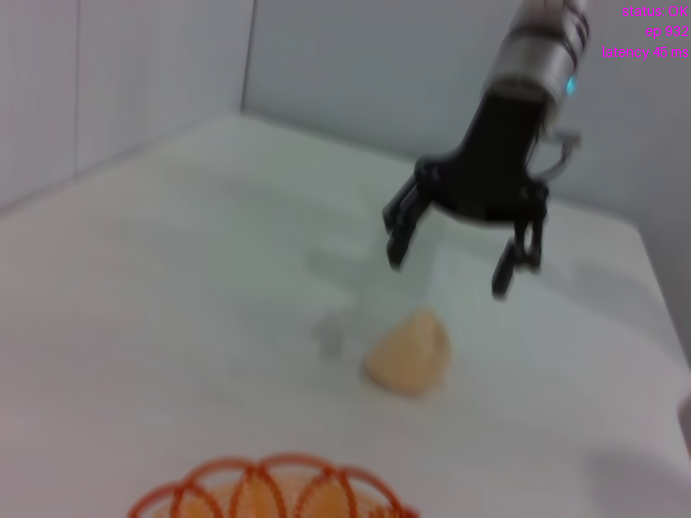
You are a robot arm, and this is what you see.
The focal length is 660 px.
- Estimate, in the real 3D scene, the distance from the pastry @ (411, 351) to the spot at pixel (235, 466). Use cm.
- Approximately 15.2 cm
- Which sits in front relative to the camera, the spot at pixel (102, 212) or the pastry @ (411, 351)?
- The pastry @ (411, 351)
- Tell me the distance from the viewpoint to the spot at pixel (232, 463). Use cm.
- Approximately 37.6 cm
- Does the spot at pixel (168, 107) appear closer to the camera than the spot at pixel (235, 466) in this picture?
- Nope
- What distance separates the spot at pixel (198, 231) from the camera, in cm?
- Approximately 60.5 cm
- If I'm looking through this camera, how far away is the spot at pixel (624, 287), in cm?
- Approximately 69.9 cm
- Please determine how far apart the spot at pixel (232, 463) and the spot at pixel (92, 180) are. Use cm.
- Approximately 38.0 cm
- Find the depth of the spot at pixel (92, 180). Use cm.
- Approximately 64.8 cm
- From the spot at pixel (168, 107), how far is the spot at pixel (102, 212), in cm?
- Approximately 20.6 cm
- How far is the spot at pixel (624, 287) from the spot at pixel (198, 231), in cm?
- Approximately 44.4 cm
